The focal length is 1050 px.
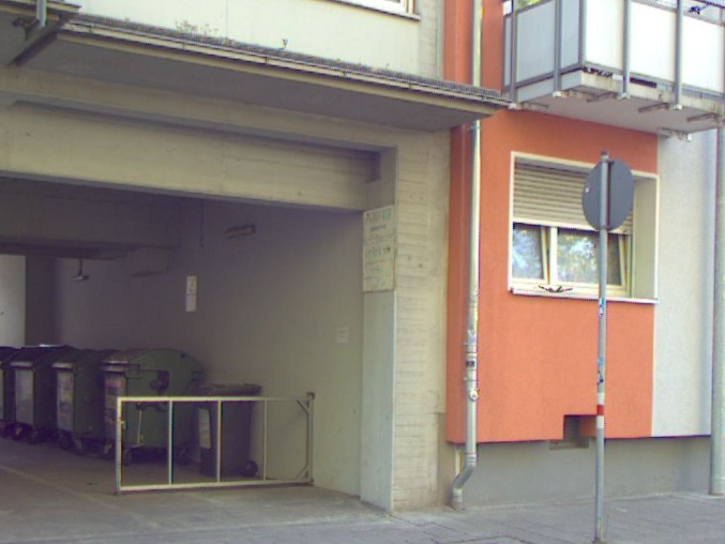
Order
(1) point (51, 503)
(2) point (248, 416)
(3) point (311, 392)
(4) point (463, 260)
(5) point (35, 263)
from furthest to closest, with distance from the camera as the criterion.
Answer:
(5) point (35, 263) → (2) point (248, 416) → (3) point (311, 392) → (4) point (463, 260) → (1) point (51, 503)

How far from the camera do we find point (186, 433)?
1396 centimetres

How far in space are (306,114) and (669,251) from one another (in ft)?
15.7

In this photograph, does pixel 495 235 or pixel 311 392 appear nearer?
pixel 495 235

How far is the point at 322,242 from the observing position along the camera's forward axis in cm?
1144

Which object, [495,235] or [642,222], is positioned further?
[642,222]

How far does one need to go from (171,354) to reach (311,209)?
9.55ft

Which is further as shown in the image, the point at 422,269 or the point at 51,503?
the point at 422,269

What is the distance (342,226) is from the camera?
11170mm

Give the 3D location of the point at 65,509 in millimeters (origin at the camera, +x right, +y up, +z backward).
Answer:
(-2560, -1958, -8806)

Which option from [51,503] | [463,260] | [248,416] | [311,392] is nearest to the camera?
[51,503]

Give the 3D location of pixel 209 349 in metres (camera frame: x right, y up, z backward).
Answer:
(-1.99, -0.96, -13.48)

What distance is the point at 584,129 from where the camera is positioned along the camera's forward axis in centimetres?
1146

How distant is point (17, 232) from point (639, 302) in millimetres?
8058

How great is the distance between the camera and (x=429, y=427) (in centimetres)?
1035

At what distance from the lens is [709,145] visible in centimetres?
1253

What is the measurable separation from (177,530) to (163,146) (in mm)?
3295

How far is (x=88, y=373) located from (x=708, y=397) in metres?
7.94

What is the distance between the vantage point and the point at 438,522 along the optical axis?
30.5ft

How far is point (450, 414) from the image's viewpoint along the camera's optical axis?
10298mm

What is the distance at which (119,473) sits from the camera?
36.5 feet

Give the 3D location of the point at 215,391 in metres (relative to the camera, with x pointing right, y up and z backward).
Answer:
(-1.56, -1.21, -10.98)

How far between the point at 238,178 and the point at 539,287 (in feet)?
10.9
